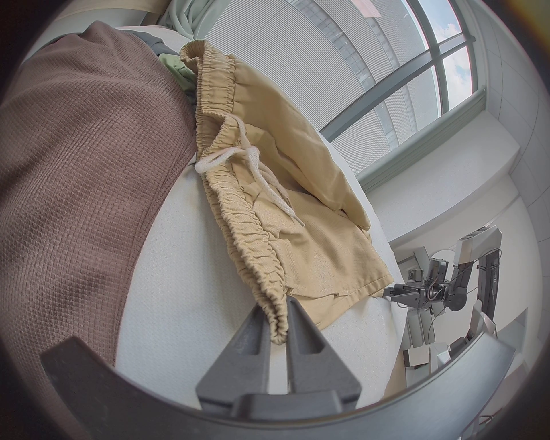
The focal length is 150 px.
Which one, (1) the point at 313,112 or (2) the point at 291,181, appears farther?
(1) the point at 313,112

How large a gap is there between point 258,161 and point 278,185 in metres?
0.03

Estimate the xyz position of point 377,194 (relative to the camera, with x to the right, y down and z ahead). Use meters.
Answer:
(1.450, -0.369, 1.820)

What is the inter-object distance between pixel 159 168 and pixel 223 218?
0.175 feet

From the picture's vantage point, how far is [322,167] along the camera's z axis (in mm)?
162

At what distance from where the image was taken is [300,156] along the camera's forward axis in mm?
146

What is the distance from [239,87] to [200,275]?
0.488ft

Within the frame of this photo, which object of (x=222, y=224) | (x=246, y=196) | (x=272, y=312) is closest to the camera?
(x=272, y=312)

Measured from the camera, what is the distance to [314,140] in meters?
0.14

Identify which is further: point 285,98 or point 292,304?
point 285,98

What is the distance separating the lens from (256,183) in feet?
0.41

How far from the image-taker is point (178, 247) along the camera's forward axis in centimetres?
8.5

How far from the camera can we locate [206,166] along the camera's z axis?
10.1 centimetres

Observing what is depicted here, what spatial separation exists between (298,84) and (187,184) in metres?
1.32

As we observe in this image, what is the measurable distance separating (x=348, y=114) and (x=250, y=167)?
152.0cm

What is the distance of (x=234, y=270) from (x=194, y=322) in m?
0.04

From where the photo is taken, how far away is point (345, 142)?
133.5 centimetres

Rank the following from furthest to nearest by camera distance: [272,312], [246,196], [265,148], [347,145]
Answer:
1. [347,145]
2. [265,148]
3. [246,196]
4. [272,312]

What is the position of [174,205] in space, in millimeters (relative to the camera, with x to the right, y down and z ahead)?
(-72, -11, 94)

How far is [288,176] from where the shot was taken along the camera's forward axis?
17.2cm

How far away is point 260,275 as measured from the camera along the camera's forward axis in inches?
2.98

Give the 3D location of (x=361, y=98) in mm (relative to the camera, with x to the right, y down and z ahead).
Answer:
(797, -1105, 989)
